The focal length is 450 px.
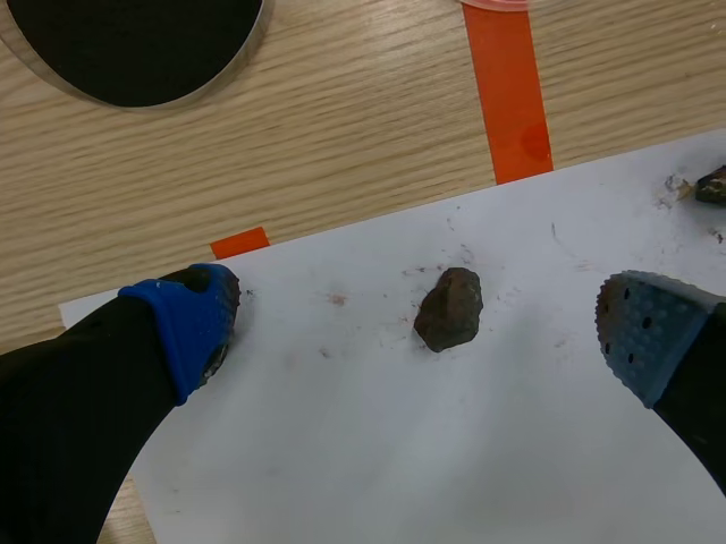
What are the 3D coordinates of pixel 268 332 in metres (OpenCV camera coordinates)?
(-0.036, 0.019, 0.164)

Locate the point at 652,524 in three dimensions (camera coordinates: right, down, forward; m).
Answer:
(0.121, 0.103, 0.187)

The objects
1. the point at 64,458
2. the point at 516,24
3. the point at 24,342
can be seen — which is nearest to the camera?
the point at 64,458

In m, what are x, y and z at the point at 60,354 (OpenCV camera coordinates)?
(-0.044, 0.011, 0.063)

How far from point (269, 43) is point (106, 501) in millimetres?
134

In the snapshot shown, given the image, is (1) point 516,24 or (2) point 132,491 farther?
(2) point 132,491

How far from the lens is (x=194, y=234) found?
0.156 metres

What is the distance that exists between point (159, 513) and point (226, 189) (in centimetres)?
13.5

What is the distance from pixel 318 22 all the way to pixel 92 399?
0.420ft

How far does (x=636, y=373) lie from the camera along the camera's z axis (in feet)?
0.305

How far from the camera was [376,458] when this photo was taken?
0.177m

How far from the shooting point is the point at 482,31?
0.143 metres

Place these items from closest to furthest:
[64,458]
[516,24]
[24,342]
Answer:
1. [64,458]
2. [516,24]
3. [24,342]

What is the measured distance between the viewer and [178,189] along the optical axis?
0.153 metres

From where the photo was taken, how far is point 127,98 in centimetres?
14.2

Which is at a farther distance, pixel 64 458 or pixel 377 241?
pixel 377 241

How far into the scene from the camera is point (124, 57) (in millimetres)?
140

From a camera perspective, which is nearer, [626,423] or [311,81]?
[311,81]

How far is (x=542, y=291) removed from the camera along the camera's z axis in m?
0.163

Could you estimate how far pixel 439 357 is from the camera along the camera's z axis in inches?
6.60

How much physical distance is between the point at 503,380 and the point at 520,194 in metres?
0.070

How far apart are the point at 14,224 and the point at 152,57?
7.7 cm

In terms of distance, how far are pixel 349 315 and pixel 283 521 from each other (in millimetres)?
93
